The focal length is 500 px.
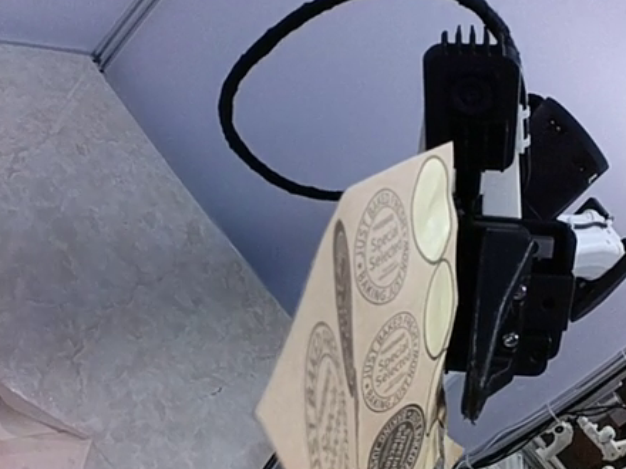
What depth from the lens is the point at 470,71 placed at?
0.539 ft

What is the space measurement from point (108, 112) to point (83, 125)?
8.5 centimetres

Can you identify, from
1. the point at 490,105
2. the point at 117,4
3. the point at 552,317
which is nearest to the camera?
the point at 490,105

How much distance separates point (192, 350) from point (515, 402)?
0.539 meters

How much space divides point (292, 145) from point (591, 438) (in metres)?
1.047

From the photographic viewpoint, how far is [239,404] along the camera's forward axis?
55.8 centimetres

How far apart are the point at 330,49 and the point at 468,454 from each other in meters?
0.729

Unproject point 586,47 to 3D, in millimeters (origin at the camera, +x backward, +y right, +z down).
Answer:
(-639, 404, -283)

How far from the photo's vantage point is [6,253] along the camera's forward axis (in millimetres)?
438

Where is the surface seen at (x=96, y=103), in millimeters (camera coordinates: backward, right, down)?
(-748, -353, -212)

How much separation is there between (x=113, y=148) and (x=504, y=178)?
638mm

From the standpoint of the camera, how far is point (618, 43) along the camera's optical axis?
62.0 centimetres

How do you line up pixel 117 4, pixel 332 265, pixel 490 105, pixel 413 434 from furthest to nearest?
pixel 117 4 → pixel 490 105 → pixel 413 434 → pixel 332 265

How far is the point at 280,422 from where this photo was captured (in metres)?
0.061

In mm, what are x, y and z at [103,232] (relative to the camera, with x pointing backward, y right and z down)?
(-577, -255, -3)

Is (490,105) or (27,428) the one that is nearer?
(490,105)

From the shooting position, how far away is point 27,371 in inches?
14.88

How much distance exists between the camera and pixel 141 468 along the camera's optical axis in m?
0.402

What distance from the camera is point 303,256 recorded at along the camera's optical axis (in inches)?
33.05

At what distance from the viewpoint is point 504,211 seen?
209mm

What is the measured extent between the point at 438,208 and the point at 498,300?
0.064 metres

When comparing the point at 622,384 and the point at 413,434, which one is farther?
the point at 622,384

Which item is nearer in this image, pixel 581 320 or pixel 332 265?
pixel 332 265
